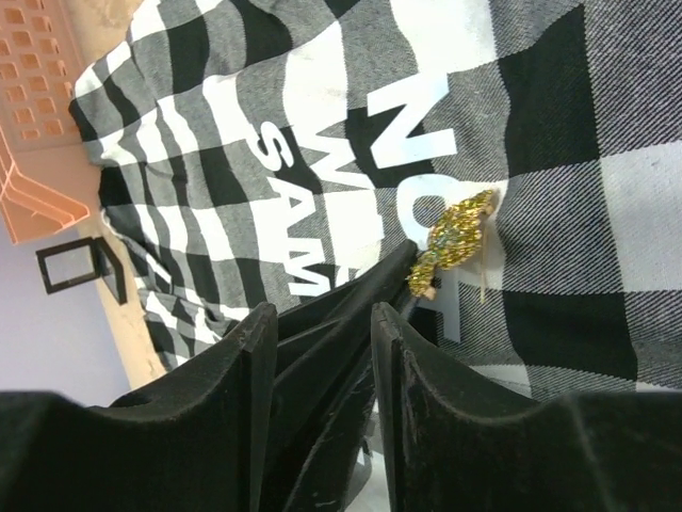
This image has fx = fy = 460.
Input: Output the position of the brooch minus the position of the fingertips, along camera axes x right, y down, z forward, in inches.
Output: (1.8, -1.0, 0.6)
